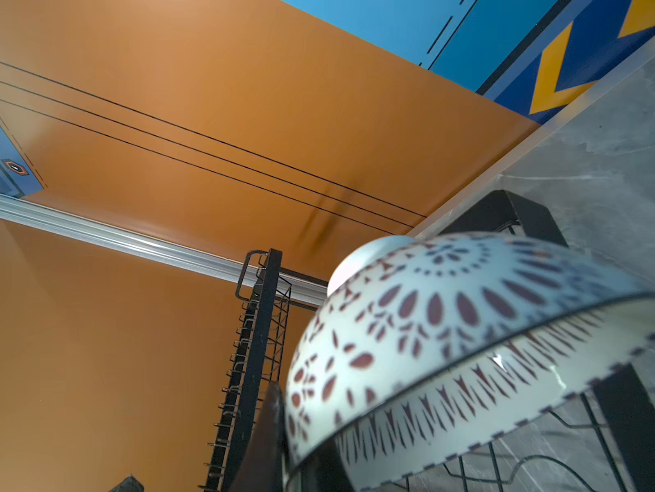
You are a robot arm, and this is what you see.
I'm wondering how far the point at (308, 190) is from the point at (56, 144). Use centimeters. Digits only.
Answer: 46.9
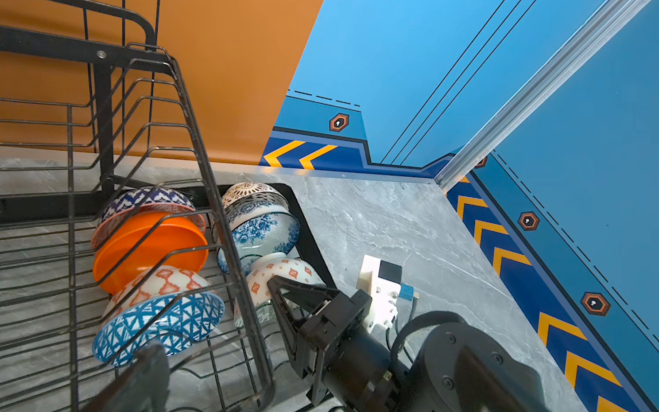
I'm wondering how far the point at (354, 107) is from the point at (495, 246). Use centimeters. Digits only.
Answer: 54.1
